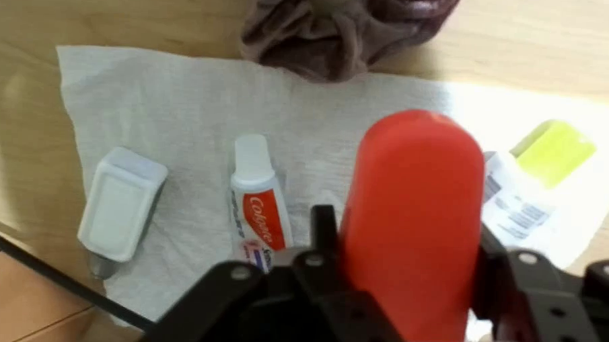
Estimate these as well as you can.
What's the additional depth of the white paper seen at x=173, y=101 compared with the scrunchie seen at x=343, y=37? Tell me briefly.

Just about 45 mm.

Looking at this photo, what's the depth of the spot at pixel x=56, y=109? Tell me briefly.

Depth: 258 mm.

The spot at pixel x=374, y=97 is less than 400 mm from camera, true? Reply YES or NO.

YES

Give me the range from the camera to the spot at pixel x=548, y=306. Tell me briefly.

About 99 mm from the camera.

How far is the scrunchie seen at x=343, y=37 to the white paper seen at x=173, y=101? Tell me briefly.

approx 95 mm

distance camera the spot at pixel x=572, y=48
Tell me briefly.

Maybe 225 mm.

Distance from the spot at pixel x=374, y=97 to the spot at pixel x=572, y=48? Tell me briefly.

Best guess: 90 mm.

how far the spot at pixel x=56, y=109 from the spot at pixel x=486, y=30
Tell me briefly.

I'd say 215 mm.

